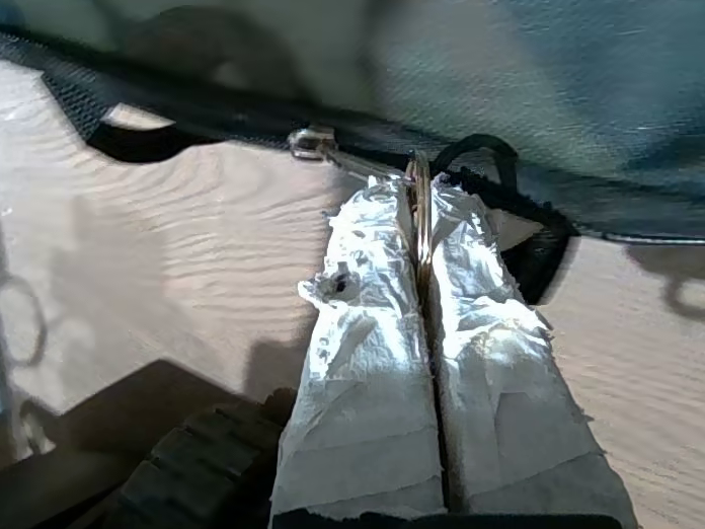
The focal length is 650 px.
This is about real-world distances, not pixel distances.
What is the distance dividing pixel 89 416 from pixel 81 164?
227mm

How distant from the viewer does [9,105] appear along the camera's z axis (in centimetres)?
49.6

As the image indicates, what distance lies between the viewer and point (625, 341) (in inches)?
12.12

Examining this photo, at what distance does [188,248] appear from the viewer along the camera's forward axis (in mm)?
439

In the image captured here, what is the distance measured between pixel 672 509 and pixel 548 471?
0.949ft

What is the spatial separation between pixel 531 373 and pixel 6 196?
1.769 feet

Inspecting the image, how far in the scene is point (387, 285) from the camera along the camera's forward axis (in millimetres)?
107

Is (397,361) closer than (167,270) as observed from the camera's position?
Yes

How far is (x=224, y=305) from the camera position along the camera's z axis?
1.436 feet

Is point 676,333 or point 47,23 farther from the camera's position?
point 676,333

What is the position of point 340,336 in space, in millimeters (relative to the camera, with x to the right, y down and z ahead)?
(-2, 11, 98)

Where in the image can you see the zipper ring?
(421,205)

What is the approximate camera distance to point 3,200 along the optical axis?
53.6cm

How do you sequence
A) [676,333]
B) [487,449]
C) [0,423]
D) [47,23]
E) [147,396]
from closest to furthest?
[487,449], [47,23], [676,333], [147,396], [0,423]

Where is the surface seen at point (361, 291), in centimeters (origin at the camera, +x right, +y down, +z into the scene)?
(0.1, 0.4, 10.6)

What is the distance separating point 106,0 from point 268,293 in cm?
25.7

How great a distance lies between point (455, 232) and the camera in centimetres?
11.9

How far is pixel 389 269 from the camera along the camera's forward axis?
0.110 metres
